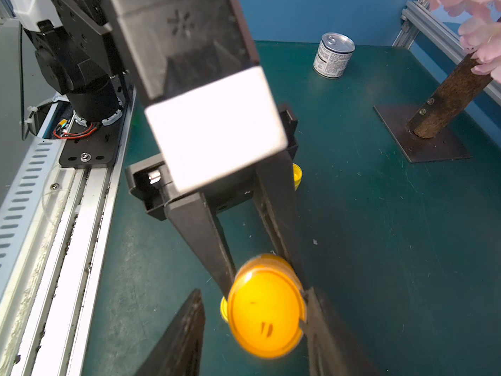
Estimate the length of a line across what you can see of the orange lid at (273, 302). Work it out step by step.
Physical size ≈ 3.5 cm
Edge pixels: (230, 329), (302, 286)
Size in pixels = √((302 - 230)² + (329 - 286)²) = 84 px
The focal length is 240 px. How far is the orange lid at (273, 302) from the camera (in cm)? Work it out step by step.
Distance from the camera = focal length · physical size / size in pixels = 240 · 3.5 / 84 = 10.0 cm
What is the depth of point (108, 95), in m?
0.356
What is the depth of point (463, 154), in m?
0.464
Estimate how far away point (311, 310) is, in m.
0.089
